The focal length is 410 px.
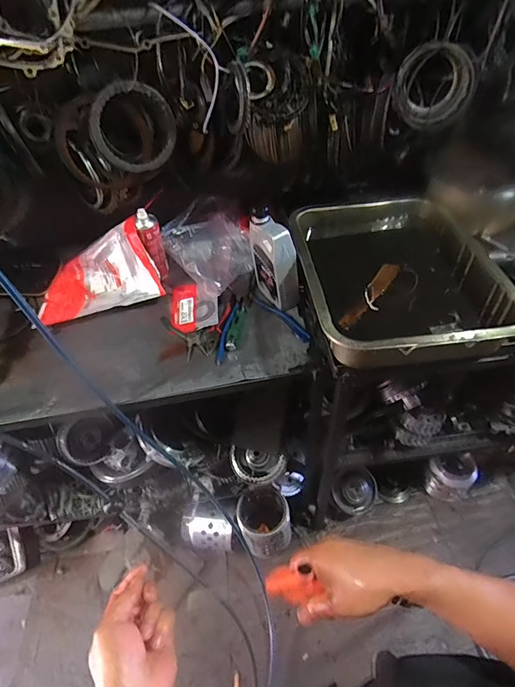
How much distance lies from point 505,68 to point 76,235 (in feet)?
3.71

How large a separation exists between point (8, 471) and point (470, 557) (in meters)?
1.45

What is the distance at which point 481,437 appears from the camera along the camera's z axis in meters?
1.08

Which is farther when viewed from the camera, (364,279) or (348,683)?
(348,683)

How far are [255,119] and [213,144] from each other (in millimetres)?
130

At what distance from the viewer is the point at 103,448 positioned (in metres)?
1.09

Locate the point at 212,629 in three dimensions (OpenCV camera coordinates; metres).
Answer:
(-0.133, 0.843, 1.217)

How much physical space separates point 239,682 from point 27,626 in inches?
26.64

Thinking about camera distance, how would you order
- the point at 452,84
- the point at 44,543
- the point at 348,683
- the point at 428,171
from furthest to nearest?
the point at 44,543 > the point at 348,683 > the point at 428,171 > the point at 452,84

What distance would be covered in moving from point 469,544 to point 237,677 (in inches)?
33.06

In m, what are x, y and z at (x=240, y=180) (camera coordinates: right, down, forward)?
(-0.042, -0.412, 1.046)

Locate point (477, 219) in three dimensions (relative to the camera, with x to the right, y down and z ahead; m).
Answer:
(0.578, -0.326, 1.088)

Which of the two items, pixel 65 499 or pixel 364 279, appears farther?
pixel 65 499

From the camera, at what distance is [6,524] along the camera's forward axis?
45.09 inches

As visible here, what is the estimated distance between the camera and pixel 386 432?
3.531 ft

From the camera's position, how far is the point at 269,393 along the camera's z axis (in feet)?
3.27

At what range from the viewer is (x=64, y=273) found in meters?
1.12

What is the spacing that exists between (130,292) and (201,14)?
23.33 inches

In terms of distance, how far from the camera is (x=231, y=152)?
94.7 centimetres

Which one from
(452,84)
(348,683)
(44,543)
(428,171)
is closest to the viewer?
(452,84)

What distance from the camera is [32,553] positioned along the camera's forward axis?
1435 millimetres

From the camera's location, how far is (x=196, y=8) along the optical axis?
0.77 metres

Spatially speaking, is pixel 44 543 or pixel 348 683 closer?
pixel 348 683
